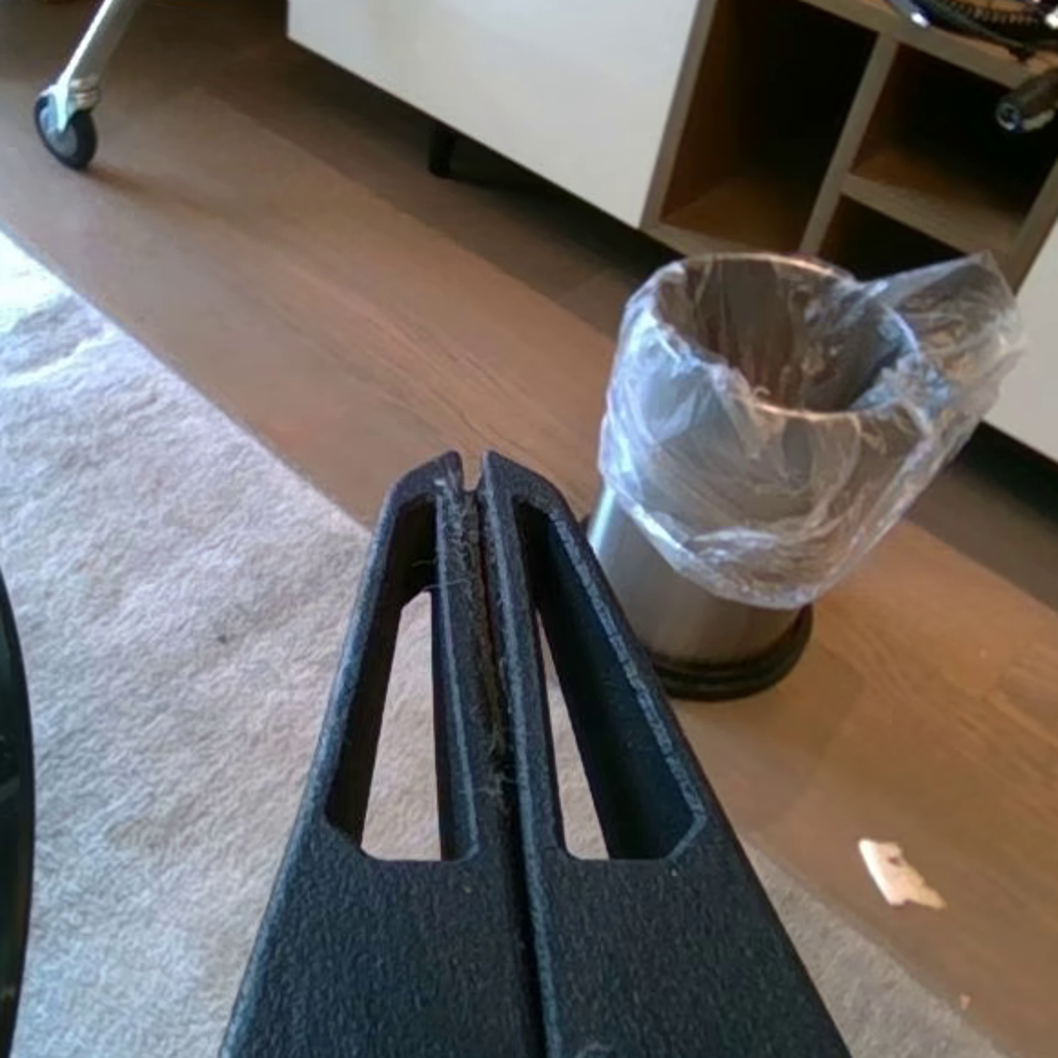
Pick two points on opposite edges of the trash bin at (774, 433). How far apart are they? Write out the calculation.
True size ≈ 23.3 cm
Opposite edges: (623, 318), (893, 523)
Size in pixels = √((893 − 623)² + (523 − 318)²) = 339 px
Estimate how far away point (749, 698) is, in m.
1.004
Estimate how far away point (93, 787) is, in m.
0.902
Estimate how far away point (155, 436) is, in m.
1.175
